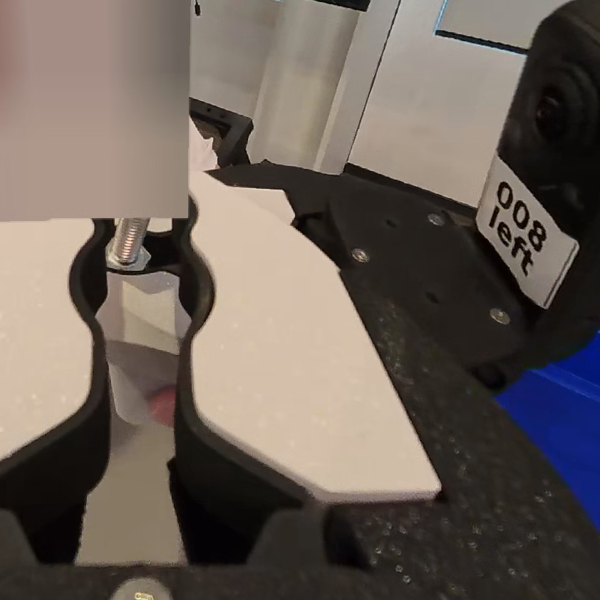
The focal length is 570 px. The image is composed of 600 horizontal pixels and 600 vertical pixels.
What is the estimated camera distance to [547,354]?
213mm

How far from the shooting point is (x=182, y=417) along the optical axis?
0.072 metres

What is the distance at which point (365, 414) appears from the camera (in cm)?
7.8

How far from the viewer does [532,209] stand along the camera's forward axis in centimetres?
18.0

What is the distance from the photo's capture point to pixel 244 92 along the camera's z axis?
3.053 m

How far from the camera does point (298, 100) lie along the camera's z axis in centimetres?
280.5

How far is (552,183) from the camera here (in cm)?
16.9
